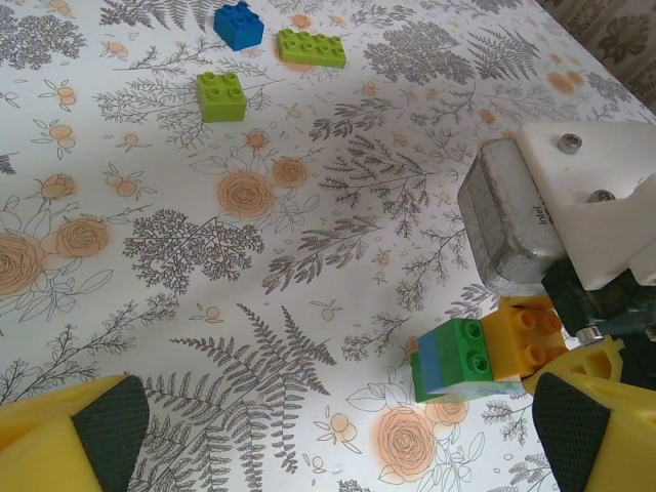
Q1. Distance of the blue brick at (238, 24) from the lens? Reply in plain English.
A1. Looking through the camera, the blue brick at (238, 24) is about 340 mm away.

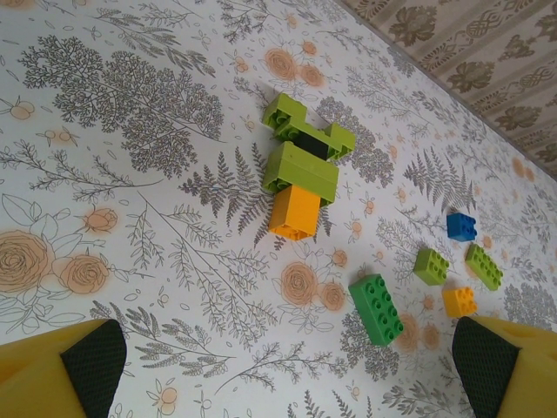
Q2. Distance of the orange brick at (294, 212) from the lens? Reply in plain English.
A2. Looking through the camera, the orange brick at (294, 212) is about 297 mm away.

